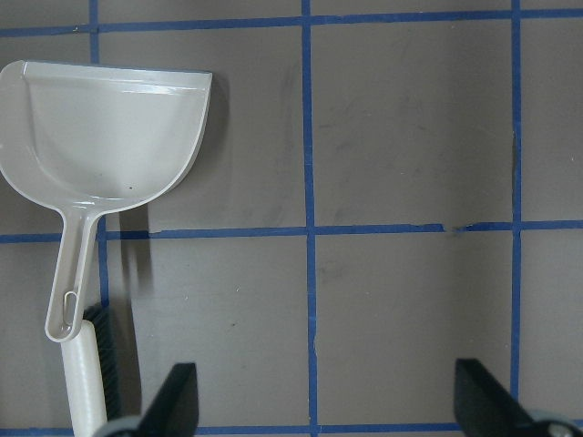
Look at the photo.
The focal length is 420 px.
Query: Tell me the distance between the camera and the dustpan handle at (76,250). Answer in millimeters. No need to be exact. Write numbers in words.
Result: four hundred twenty millimetres
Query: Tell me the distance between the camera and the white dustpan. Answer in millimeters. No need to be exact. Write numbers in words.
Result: four hundred eighty-five millimetres
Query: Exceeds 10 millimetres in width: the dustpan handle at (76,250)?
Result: yes
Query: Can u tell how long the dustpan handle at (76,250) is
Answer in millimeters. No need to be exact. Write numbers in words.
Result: one hundred thirty-two millimetres
